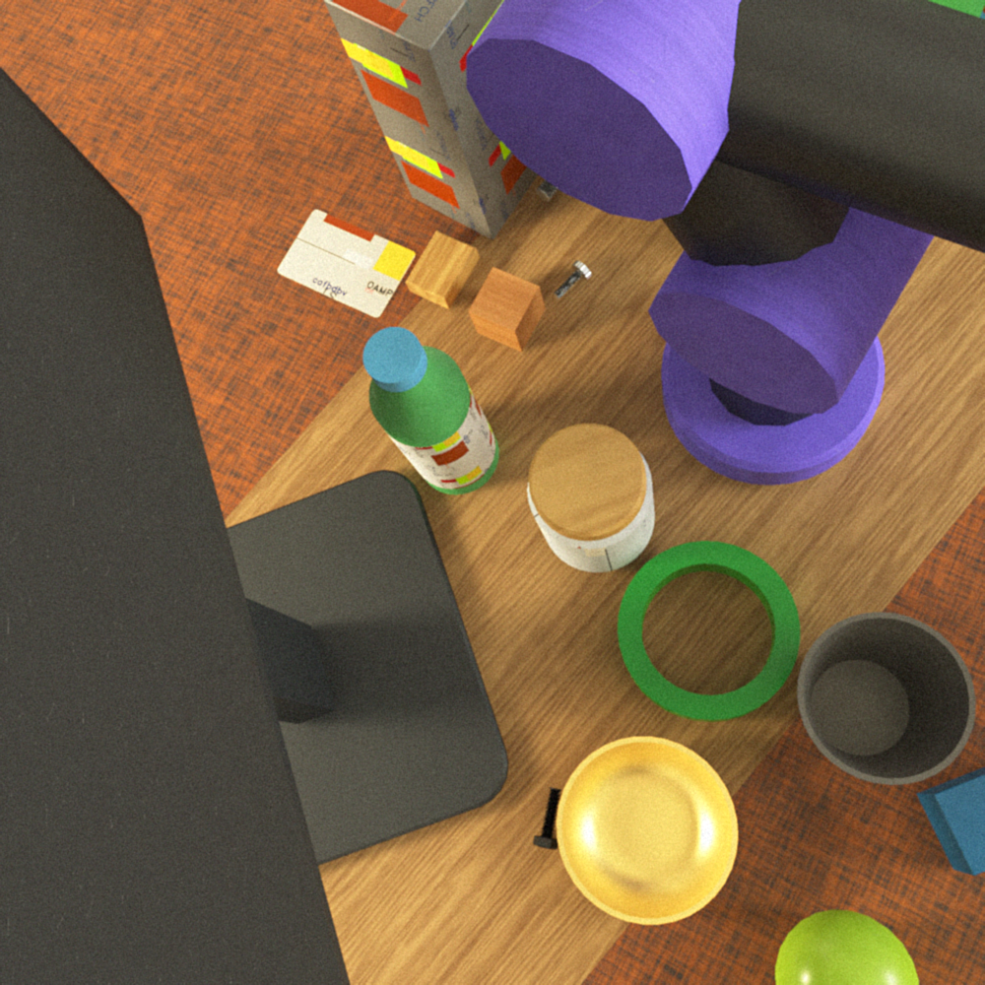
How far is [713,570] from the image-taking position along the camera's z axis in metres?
0.64

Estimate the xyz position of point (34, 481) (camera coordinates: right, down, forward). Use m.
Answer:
(-0.157, -0.004, 0.363)

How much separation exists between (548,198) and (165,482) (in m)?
0.35

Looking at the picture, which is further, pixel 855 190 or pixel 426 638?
pixel 426 638

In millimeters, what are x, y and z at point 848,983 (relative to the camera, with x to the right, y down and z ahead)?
(173, 239, 517)

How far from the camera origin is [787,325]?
0.45 metres

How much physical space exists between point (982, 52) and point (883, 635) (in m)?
0.31

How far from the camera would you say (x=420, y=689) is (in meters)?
0.64

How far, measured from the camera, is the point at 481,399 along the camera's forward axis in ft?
2.29

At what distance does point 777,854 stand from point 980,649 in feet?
0.54

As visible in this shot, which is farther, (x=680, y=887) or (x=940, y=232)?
(x=680, y=887)

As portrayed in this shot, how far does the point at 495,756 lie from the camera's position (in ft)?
2.05

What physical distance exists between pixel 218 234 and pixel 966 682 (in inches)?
22.33

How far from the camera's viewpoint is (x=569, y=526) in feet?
1.86

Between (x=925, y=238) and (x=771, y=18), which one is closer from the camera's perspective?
(x=771, y=18)

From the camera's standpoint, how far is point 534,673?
645 millimetres

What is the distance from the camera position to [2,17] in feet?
2.79
